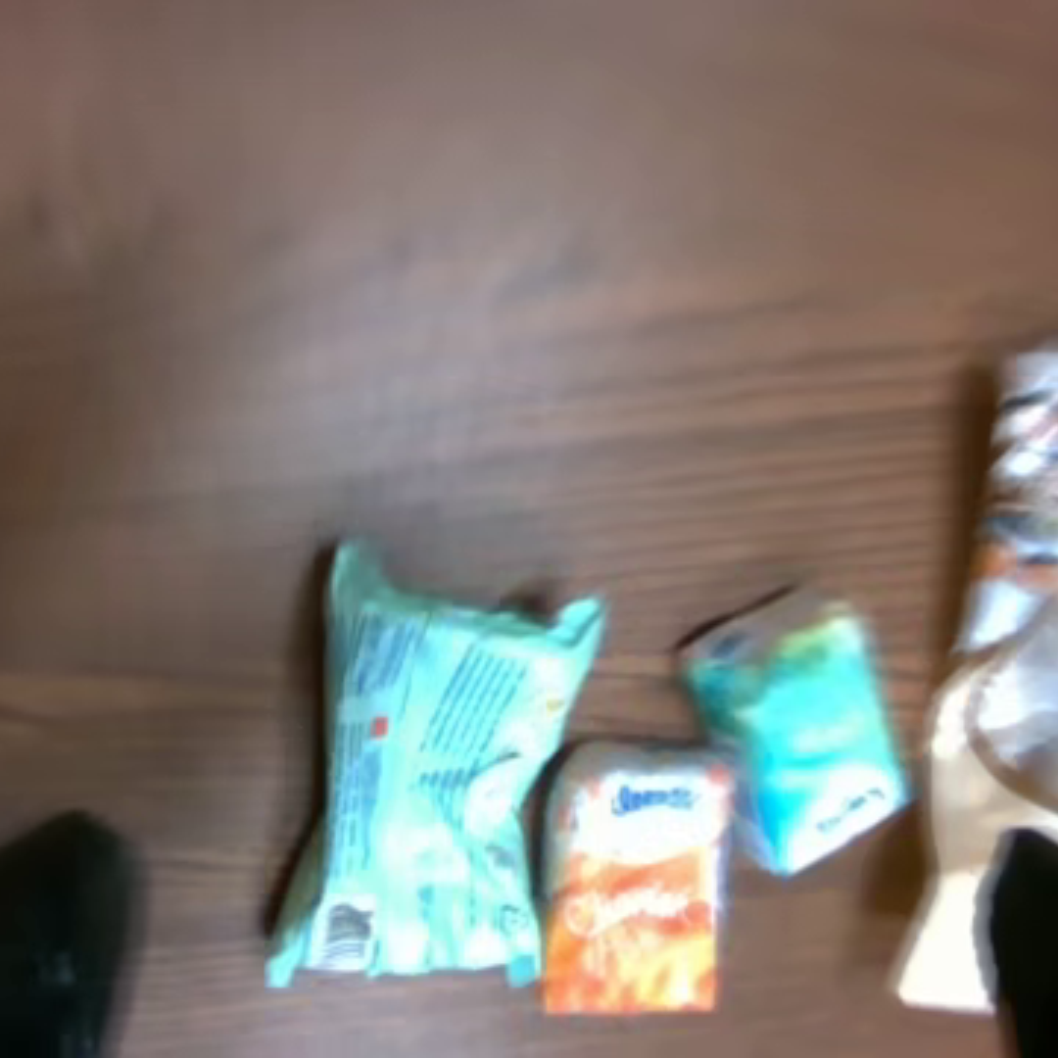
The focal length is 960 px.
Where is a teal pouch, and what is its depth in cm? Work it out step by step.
Position in the image: (451, 677)
Endpoints: (395, 973), (466, 607)
Span in the image = sqrt((466 - 395)^2 + (973 - 607)^2) = 373 px
Real span: about 10.3 cm
Distance = focal length * real span / span in the image = 960 * 10.3 / 373 = 26.5 cm
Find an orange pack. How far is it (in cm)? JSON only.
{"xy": [642, 797], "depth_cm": 27.2}
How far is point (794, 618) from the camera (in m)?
0.294
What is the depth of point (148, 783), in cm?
25.8
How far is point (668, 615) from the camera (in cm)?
30.2
